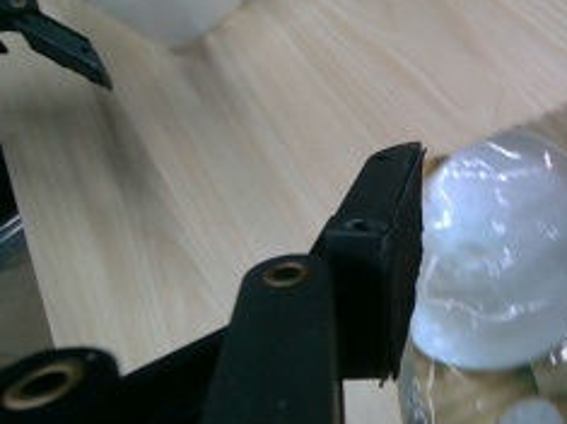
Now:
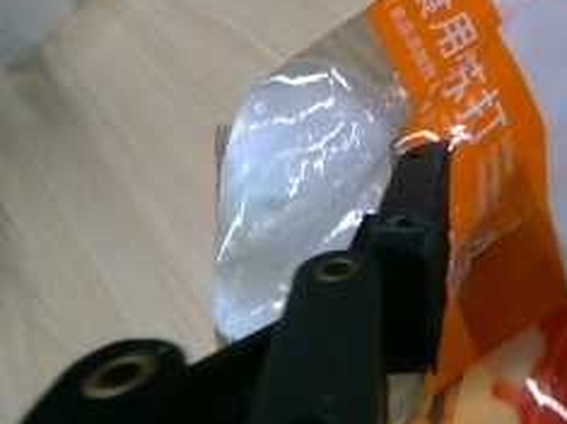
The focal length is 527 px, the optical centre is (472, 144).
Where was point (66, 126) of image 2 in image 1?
[227, 117]
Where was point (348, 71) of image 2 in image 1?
[560, 150]
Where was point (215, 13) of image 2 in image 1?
[384, 45]
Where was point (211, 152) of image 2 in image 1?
hidden
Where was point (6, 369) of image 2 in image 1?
[165, 330]
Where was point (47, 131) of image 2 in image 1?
[207, 117]
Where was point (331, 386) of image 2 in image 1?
on the gripper
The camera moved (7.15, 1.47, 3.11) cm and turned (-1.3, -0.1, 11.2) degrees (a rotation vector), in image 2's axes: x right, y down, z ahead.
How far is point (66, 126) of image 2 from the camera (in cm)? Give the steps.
In image 1: (227, 117)
Lens distortion: small
Without the rotation = (227, 117) rotated by (1.3, 0.1, -11.2) degrees = (226, 153)
Disparity in x = 226 − 66 = 160 px
Pixels from centre = 226 − 472 = -246 px
Depth = (focal length × move right − pixels from centre × move ahead) / disparity = (527 × 7.15 − (-246) × 3.11) / 160 = (3768.05 − (-765.06)) / 160 = 4533.11 / 160 = 28.3 cm
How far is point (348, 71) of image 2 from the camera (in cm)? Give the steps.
In image 1: (560, 150)
Lens distortion: small
Without the rotation = (560, 150) rotated by (1.3, 0.1, -11.2) degrees = (559, 121)
Disparity in x = 559 − 348 = 211 px
Pixels from centre = 559 − 472 = 87 px
Depth = (focal length × move right − pixels from centre × move ahead) / disparity = (527 × 7.15 − 87 × 3.11) / 211 = (3768.05 − 270.57) / 211 = 3497.48 / 211 = 16.6 cm
